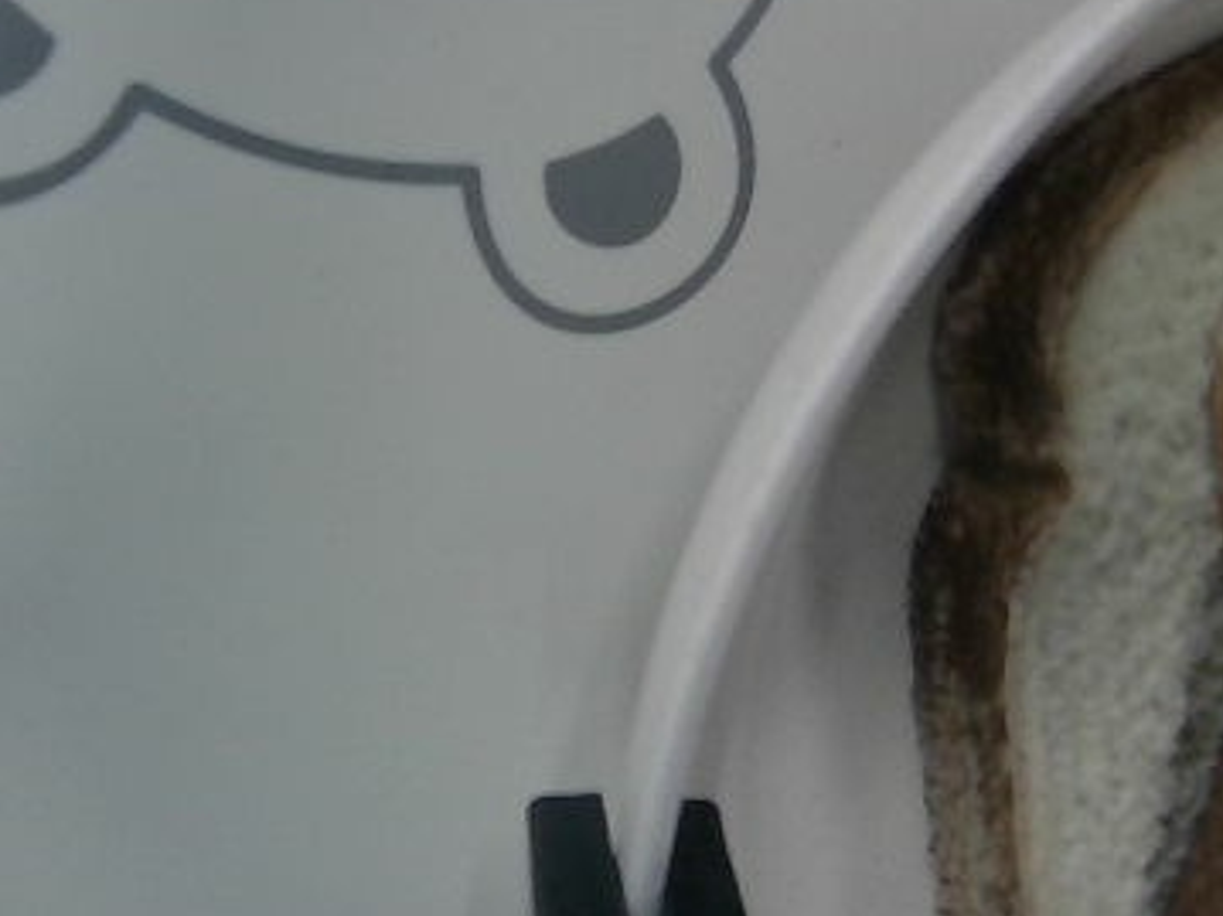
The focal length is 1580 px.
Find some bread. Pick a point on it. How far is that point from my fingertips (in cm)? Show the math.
Where the fingertips would meet: at (618, 901), depth ≈ 16.0 cm
Bread: at (1081, 635), depth ≈ 16.6 cm
Forward = object depth − fingertip depth = 16.6 − 16.0 = 0.6 cm
Right of the fingertips ≈ 4.9 cm
Down from the fingertips ≈ -2.6 cm
Distance = √(forward² + right² + down²) = √(0.6² + 4.9² + (-2.6)²) = 5.6 cm
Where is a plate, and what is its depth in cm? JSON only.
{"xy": [778, 672], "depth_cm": 17.1}
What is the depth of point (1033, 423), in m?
0.16
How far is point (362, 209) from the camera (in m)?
0.16
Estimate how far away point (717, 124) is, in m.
0.18
